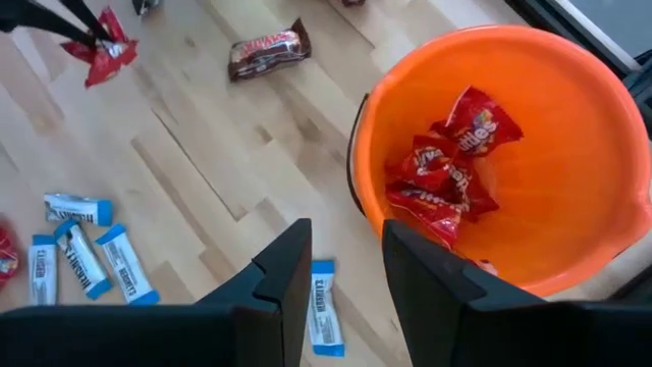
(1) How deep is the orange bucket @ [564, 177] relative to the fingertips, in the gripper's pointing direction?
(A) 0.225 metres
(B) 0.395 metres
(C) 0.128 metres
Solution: C
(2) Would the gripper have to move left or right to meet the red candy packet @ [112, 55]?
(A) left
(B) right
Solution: A
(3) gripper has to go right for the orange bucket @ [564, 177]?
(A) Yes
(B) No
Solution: A
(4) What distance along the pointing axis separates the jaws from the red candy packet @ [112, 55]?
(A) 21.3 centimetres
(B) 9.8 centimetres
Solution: A
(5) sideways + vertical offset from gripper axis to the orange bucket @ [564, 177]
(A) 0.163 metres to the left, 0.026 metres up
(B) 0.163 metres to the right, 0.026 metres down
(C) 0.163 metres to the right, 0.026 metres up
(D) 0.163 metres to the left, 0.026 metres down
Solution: B
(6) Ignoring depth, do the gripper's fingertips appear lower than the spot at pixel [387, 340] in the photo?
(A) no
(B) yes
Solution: A
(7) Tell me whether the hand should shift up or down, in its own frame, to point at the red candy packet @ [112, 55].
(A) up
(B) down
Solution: A
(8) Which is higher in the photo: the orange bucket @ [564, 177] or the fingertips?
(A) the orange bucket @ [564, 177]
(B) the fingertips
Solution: A
